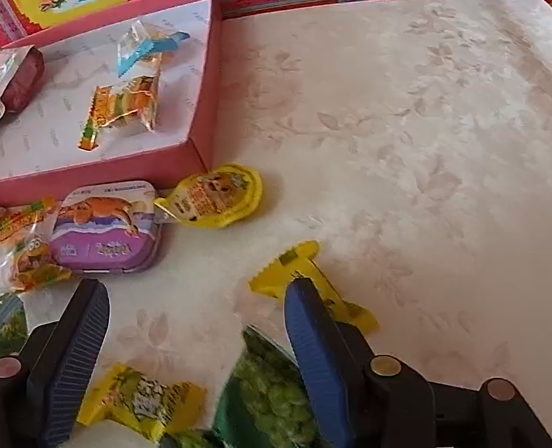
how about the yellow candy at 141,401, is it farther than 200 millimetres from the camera No
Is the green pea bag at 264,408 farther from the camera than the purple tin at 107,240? No
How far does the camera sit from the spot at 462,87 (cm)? It's roughly 21 centimetres from the lens.
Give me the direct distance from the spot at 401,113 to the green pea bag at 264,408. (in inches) Around 6 inches, point to point.
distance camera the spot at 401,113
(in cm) Somewhere near 21 centimetres.
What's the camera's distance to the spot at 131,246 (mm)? About 175 millimetres from the camera.
